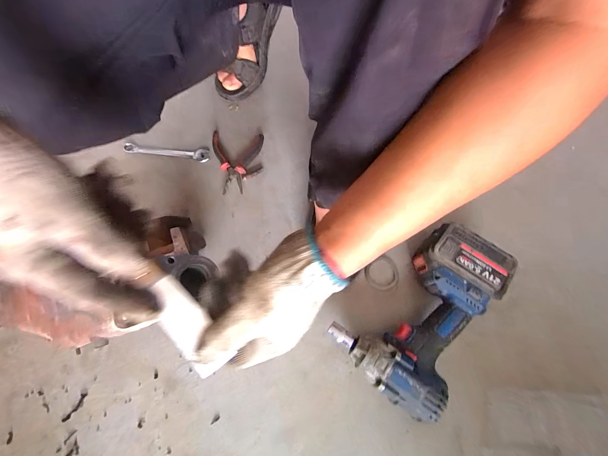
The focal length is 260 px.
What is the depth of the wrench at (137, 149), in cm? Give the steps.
Edge pixels: (124, 149), (210, 155)
True span parallel to the image plane ≈ 18.4 cm
Apparent span = sqrt((210 - 124)^2 + (155 - 149)^2) = 86 px
Depth = focal length * true span / apparent span = 260 * 18.4 / 86 = 55.6 cm
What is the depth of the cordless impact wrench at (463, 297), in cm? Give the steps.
Edge pixels: (374, 386), (508, 252)
True span parallel to the image plane ≈ 28.7 cm
Apparent span = sqrt((508 - 374)^2 + (386 - 252)^2) = 190 px
Depth = focal length * true span / apparent span = 260 * 28.7 / 190 = 39.3 cm
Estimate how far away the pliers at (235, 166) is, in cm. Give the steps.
Edge pixels: (262, 133), (223, 194)
True span parallel to the image plane ≈ 14.8 cm
Apparent span = sqrt((262 - 223)^2 + (194 - 133)^2) = 72 px
Depth = focal length * true span / apparent span = 260 * 14.8 / 72 = 53.4 cm
